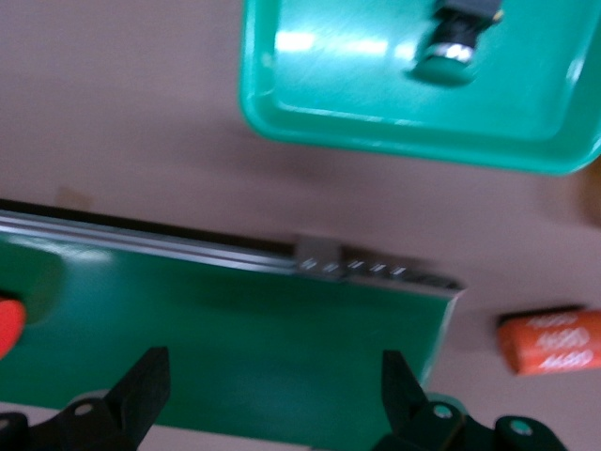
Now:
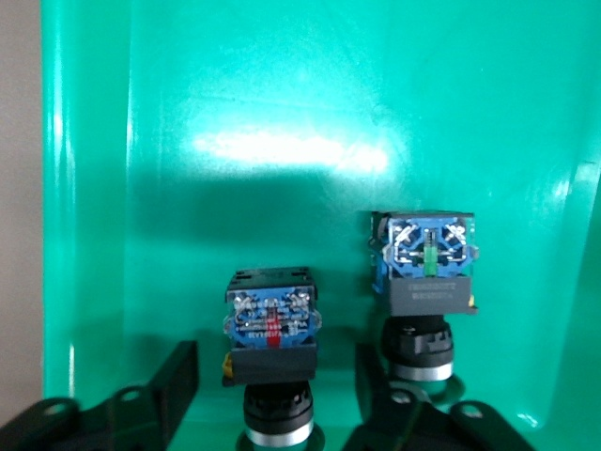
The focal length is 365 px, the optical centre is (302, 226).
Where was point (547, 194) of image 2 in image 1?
out of view
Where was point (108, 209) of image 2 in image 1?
out of view
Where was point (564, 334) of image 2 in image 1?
[580, 63]
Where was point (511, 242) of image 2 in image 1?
out of view
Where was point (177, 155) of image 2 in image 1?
out of view
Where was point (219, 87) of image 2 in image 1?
out of view
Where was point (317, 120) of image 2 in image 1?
out of view
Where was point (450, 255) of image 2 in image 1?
out of view
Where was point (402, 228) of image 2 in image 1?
out of view
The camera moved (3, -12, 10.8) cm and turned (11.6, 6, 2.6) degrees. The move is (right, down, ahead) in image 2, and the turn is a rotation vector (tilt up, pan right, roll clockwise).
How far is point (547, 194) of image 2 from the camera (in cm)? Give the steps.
Match in image 1: out of view, so can't triangulate
Depth ≈ 16.8 cm
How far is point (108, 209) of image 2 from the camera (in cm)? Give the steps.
Match in image 1: out of view, so can't triangulate
Depth ≈ 14.7 cm
